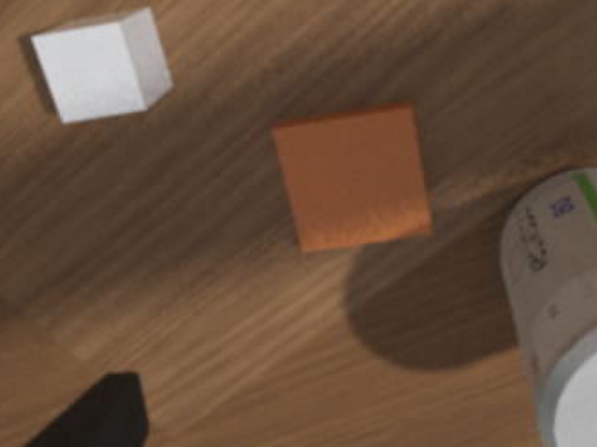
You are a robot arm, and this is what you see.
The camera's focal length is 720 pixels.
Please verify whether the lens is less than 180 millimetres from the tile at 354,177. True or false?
false

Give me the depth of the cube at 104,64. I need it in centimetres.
26.0 centimetres

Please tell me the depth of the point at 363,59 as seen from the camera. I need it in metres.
0.276 metres

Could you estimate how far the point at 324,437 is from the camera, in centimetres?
36.3 centimetres

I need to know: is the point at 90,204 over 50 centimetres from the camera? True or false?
false

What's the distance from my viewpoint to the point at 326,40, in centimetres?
27.5 centimetres

